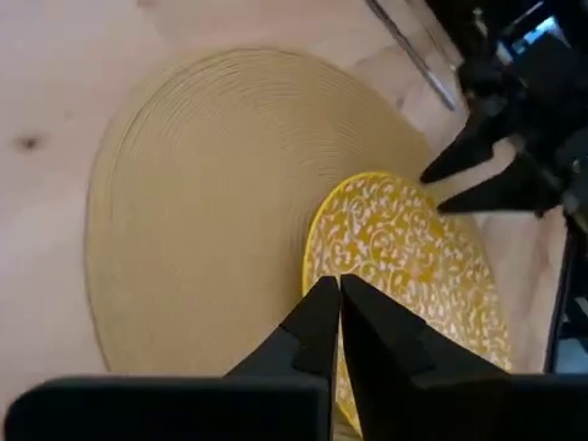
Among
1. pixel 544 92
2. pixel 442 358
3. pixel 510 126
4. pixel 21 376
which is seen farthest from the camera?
pixel 510 126

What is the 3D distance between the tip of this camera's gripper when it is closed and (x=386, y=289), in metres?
0.20

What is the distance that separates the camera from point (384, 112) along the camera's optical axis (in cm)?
40.4

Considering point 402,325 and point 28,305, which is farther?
point 28,305

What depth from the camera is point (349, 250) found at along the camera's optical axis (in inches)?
11.40

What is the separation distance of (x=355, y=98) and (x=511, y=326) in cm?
28.3

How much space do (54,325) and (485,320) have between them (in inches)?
13.05

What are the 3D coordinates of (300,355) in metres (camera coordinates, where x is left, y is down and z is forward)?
(-0.001, 0.021, 0.062)

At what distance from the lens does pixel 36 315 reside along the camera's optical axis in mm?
175

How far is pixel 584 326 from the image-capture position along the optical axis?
722 millimetres

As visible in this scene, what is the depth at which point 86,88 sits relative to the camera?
8.95 inches

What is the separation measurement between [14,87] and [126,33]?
82mm

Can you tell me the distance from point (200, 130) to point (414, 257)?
0.648 ft

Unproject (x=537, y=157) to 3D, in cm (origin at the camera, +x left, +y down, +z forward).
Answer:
(-18.4, -4.8, 29.4)

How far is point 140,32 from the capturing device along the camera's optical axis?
264 millimetres

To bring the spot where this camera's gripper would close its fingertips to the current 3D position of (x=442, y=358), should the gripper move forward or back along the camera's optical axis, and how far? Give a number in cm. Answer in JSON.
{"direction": "back", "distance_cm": 4.8}

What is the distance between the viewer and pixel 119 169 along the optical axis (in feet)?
0.73

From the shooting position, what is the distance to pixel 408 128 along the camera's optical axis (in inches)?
16.55

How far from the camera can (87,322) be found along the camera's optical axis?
185 mm

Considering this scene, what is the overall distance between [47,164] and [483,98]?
12.61 inches

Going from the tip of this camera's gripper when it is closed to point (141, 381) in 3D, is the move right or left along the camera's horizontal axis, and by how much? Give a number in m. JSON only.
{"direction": "left", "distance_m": 0.026}

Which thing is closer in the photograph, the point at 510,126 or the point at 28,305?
the point at 28,305

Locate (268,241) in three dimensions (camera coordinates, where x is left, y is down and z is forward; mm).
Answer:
(16, 14, 261)

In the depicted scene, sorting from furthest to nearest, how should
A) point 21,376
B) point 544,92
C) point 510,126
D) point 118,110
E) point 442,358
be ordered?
point 510,126 → point 544,92 → point 118,110 → point 21,376 → point 442,358

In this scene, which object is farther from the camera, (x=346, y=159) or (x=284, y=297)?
(x=346, y=159)

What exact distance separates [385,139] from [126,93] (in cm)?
24.0

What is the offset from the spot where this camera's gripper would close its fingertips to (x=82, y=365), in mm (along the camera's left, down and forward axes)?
(107, 45, 69)
